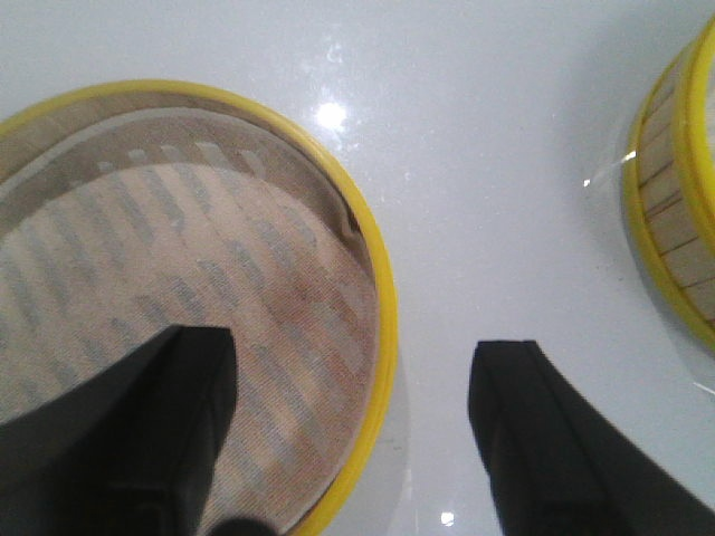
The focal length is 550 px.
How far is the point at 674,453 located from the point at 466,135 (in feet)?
0.616

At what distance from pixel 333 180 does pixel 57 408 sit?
0.168 m

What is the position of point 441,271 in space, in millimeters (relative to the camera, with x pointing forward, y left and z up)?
(286, -44, -15)

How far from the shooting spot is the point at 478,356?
0.107 meters

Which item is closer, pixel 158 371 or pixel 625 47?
pixel 158 371

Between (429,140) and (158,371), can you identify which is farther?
(429,140)

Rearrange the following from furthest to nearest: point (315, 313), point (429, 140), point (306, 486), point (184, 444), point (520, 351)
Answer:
1. point (429, 140)
2. point (315, 313)
3. point (306, 486)
4. point (520, 351)
5. point (184, 444)

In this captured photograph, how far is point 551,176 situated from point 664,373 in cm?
11.3

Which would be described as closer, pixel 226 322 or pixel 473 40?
pixel 226 322

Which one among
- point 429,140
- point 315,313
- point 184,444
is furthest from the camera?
point 429,140

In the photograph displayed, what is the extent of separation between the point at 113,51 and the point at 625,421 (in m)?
0.345

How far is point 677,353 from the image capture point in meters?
0.271

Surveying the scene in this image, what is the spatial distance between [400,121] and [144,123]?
0.443 feet

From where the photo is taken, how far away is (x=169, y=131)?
10.75 inches

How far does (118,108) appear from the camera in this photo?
0.866ft

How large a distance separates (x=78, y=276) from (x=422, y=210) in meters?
0.176

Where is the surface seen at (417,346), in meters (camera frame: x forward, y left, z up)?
(0.276, -0.030, -0.052)

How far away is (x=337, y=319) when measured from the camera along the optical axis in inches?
9.89

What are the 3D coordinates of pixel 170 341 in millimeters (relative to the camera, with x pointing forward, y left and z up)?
(105, 36, -19)

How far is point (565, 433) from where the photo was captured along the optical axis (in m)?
0.082

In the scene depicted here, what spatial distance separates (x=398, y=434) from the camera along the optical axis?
0.867 ft

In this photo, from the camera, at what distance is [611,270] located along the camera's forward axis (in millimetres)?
283

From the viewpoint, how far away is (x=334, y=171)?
23.5 cm
